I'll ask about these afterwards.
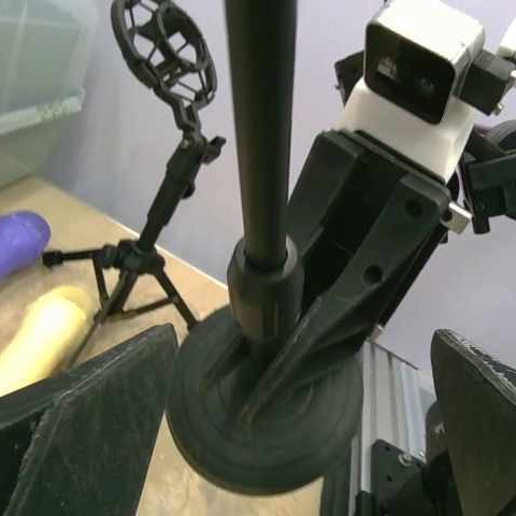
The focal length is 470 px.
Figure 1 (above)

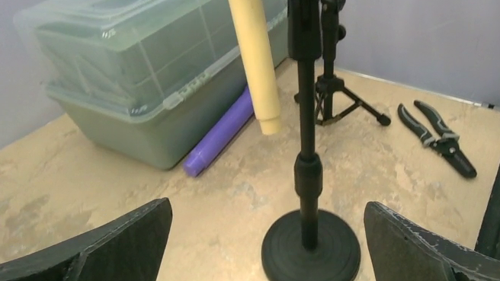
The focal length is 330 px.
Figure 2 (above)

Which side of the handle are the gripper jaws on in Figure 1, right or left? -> right
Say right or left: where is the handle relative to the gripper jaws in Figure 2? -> right
